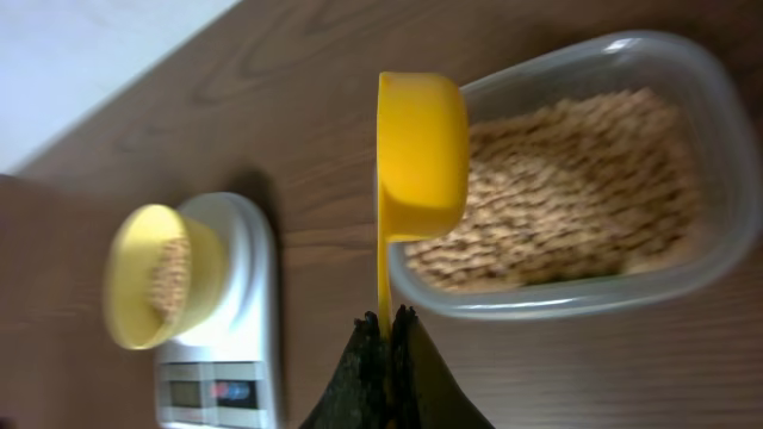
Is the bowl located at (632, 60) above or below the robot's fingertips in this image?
The bowl located at (632, 60) appears above the robot's fingertips in the image.
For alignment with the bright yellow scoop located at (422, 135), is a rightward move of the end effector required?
yes
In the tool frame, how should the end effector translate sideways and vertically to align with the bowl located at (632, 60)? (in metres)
It's 0.114 metres right and 0.062 metres up in the gripper's frame.
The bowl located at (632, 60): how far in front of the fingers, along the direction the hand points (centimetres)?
11.5 centimetres in the pointing direction.
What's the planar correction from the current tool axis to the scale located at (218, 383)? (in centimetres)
Move 14.3 centimetres left and 20.9 centimetres down.
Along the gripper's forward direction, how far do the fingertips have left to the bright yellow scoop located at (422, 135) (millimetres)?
Estimated 40 millimetres.
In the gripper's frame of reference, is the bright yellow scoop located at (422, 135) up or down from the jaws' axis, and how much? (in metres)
Move the gripper 0.045 metres up.
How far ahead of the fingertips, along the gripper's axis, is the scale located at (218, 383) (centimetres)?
The scale located at (218, 383): 17.5 centimetres.
